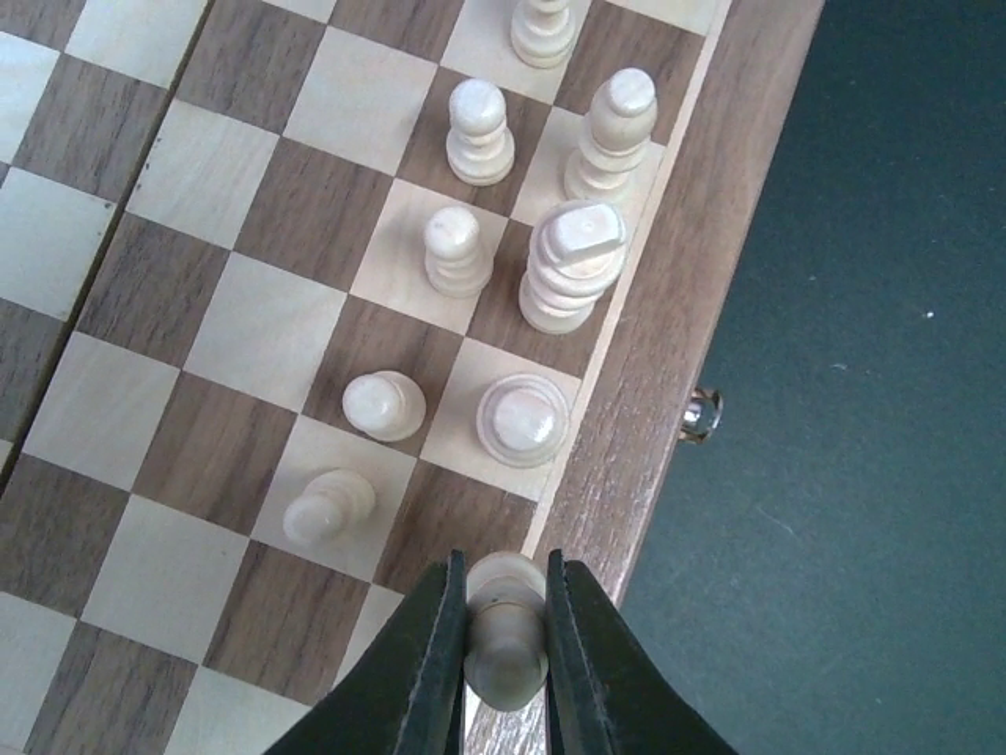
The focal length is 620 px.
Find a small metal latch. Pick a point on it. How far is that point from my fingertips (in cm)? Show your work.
Where the fingertips would meet: at (509, 594), depth ≈ 9.6 cm
Small metal latch: at (703, 412), depth ≈ 15.4 cm
Forward = object depth - fingertip depth = 15.4 - 9.6 = 5.8 cm
Right of the fingertips ≈ 4.9 cm
Down from the fingertips ≈ -2.5 cm
Total distance = √(forward² + right² + down²) = √(5.8² + 4.9² + (-2.5)²) = 8.0 cm
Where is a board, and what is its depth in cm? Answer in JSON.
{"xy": [260, 282], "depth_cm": 14.6}
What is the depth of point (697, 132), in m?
0.15
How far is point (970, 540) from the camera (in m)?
0.17
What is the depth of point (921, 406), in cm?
17.1
